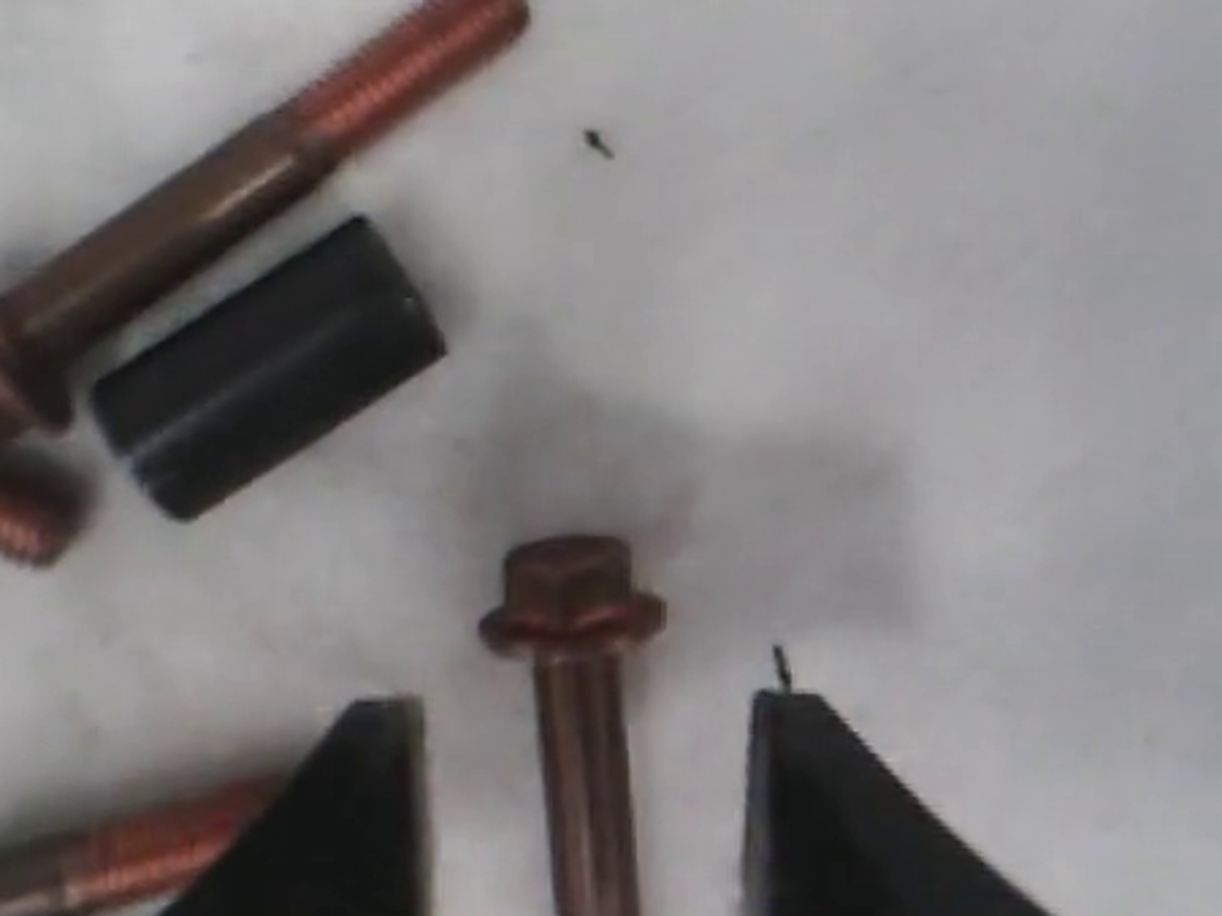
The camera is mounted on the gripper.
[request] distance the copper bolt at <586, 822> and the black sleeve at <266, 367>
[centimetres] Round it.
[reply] 6 cm
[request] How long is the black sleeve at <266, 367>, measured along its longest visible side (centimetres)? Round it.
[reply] 3 cm
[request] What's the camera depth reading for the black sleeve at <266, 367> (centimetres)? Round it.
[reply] 13 cm
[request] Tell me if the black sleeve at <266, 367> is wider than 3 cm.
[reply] No
